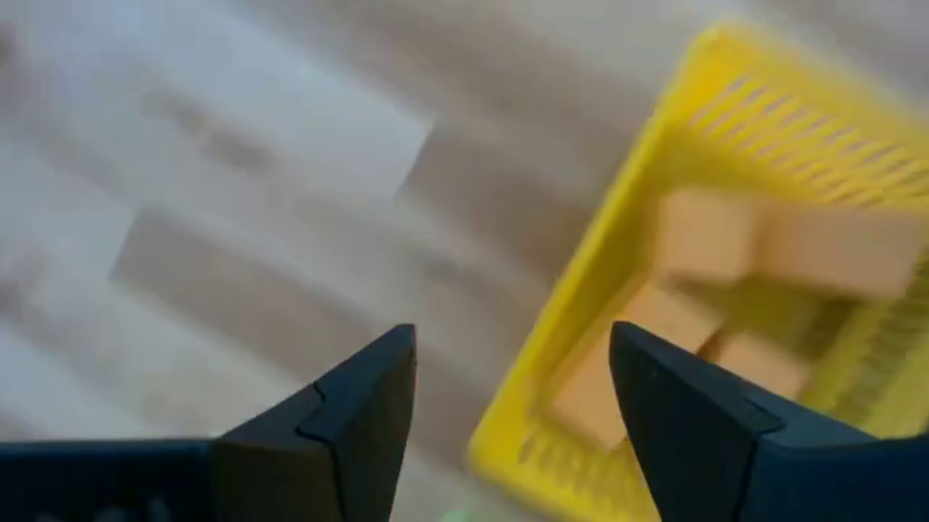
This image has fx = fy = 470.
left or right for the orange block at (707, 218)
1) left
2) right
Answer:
2
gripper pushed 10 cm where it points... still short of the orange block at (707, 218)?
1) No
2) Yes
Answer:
1
